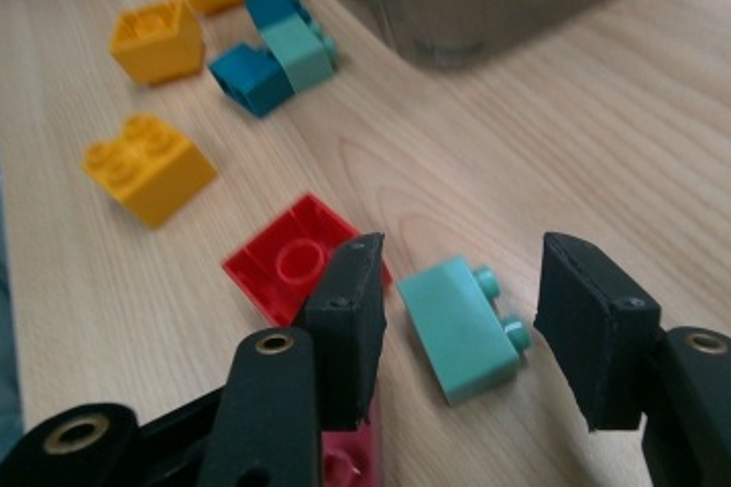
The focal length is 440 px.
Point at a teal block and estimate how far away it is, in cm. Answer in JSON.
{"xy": [473, 345], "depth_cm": 10.7}
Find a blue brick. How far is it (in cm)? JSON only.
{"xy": [245, 70], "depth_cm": 18.0}
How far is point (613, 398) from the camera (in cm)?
7.3
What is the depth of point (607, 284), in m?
0.07
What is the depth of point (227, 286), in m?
0.14
